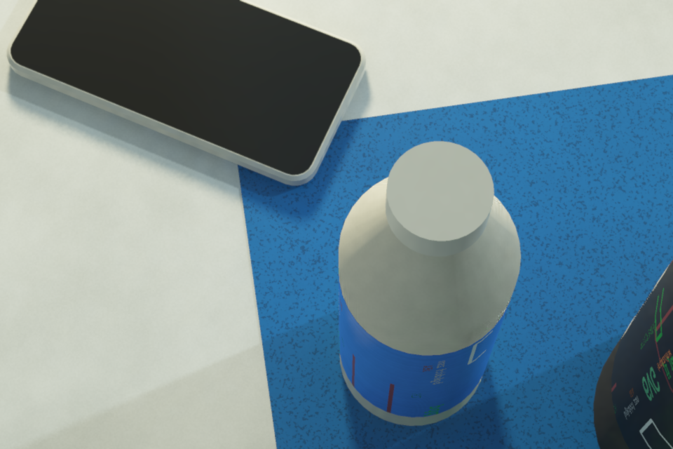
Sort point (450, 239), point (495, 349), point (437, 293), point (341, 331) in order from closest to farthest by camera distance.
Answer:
point (450, 239), point (437, 293), point (341, 331), point (495, 349)

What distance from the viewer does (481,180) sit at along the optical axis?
39.7 centimetres

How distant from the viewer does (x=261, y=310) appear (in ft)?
1.85

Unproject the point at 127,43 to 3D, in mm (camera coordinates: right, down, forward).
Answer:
(-88, -76, 597)

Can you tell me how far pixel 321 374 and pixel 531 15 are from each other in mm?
182

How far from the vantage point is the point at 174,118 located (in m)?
0.58

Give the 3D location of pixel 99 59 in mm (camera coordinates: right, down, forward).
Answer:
(-99, -69, 594)

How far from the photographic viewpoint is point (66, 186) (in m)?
0.58

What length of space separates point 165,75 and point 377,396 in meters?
0.17

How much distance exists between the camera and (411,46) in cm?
60.6

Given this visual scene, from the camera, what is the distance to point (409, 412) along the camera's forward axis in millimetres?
527

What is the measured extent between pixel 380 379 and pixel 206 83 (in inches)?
6.40

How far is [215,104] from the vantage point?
58.7 cm

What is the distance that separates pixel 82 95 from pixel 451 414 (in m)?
0.20

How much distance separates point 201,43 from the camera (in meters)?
0.60

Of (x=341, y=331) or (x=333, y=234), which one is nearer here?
(x=341, y=331)

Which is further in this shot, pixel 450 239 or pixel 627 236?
pixel 627 236

